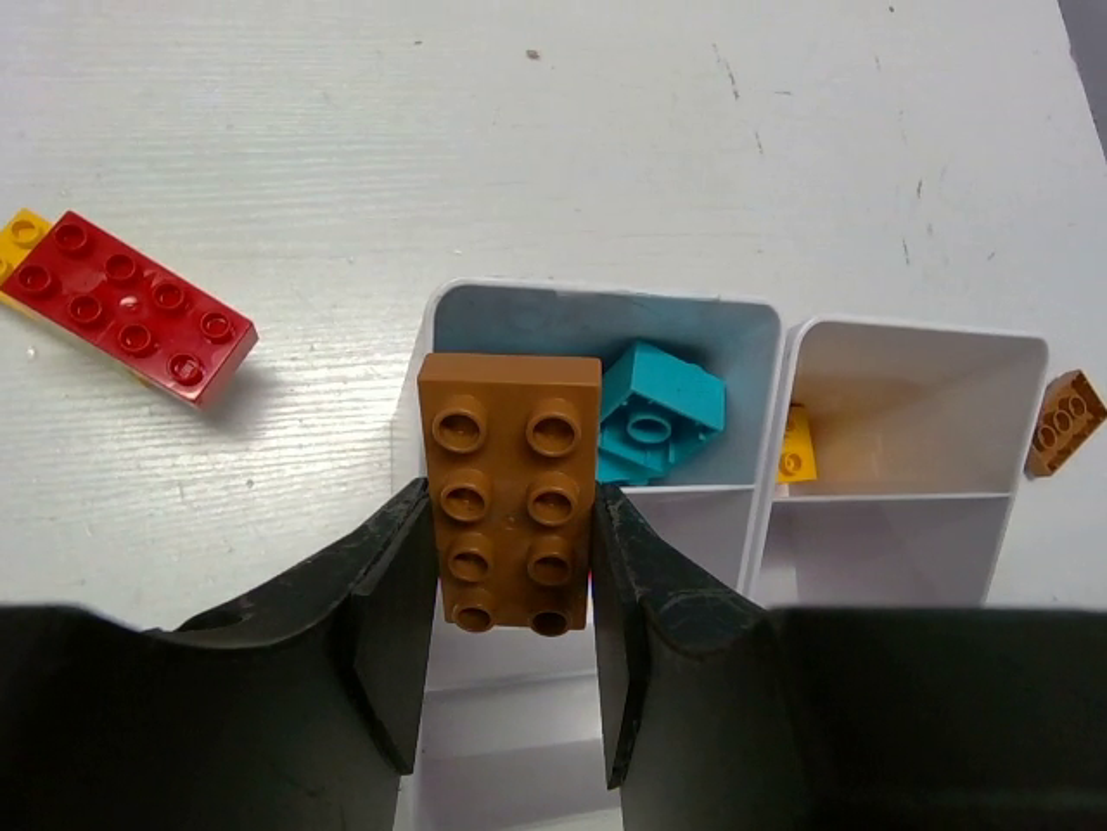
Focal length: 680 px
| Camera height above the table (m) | 0.281 |
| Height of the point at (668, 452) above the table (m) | 0.087 |
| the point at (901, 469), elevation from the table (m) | 0.072 |
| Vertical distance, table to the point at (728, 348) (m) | 0.112 |
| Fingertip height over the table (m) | 0.136 |
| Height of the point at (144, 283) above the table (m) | 0.057 |
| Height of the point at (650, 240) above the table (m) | 0.000 |
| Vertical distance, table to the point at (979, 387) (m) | 0.109 |
